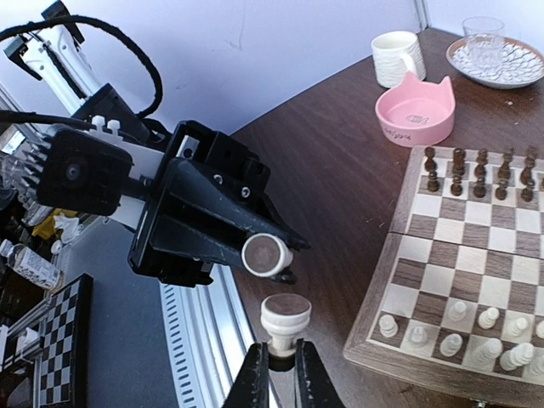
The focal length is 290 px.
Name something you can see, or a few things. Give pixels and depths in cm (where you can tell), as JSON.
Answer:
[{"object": "patterned plate", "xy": [514, 70]}, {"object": "pink cat-eared bowl", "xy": [416, 111], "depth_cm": 42.2}, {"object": "cream mug", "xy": [395, 58], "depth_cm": 44.1}, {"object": "clear glass", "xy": [484, 35]}]

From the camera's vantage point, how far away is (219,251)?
12.7cm

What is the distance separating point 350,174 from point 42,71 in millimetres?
427

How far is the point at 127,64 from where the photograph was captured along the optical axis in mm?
506

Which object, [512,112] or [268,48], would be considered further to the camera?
[268,48]

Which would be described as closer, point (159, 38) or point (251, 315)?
point (251, 315)

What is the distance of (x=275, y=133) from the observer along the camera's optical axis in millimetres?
559

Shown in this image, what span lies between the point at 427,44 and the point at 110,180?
0.73m

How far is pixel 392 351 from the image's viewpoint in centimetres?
22.3

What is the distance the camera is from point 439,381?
7.36 inches

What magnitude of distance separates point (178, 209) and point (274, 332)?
9.7 cm

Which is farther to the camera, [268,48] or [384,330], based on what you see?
[268,48]

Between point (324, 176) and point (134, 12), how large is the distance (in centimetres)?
50.0

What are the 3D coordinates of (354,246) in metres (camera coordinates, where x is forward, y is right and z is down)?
(0.338, 0.094, 0.054)

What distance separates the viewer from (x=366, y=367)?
243 millimetres

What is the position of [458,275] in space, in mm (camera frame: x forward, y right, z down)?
(235, 177, 72)

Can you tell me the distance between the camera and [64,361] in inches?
14.38

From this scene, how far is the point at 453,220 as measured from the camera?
0.891 ft
